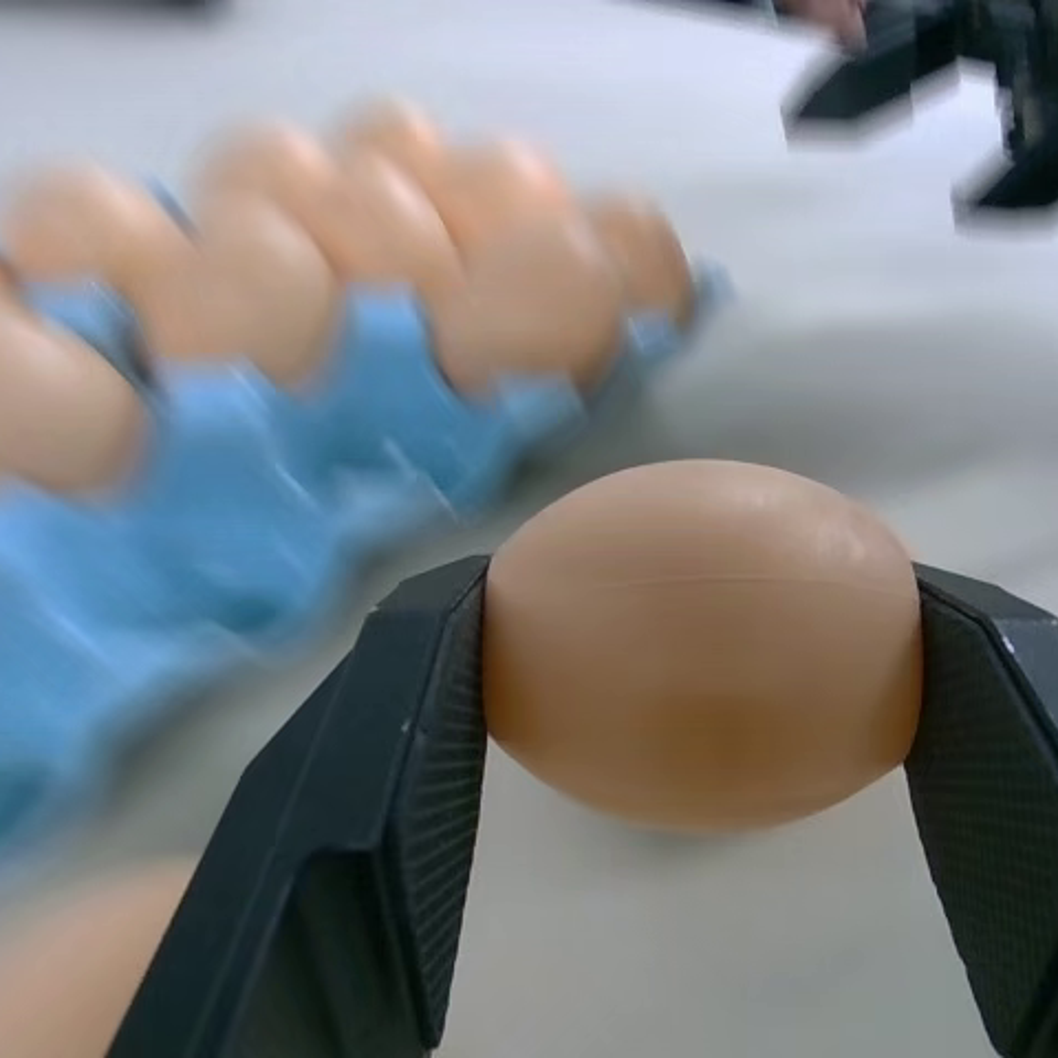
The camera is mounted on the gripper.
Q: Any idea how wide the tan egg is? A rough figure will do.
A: Approx. 4 centimeters.
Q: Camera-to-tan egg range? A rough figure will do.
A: Approx. 8 centimeters.
